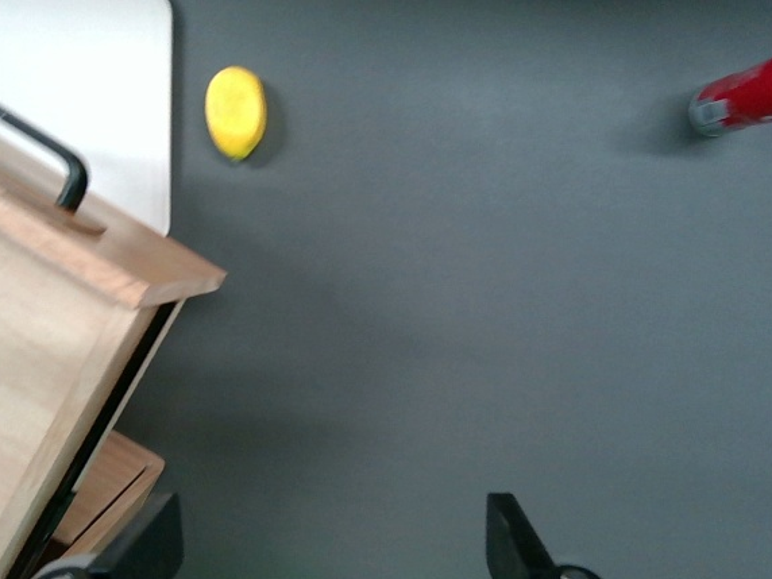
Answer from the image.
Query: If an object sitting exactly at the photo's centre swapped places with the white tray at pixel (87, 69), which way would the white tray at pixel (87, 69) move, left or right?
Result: right
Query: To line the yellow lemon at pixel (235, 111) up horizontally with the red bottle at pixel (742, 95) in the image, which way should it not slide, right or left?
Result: left
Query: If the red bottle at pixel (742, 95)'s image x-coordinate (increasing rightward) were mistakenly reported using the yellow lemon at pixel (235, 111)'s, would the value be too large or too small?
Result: too small
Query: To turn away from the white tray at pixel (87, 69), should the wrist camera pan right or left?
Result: right
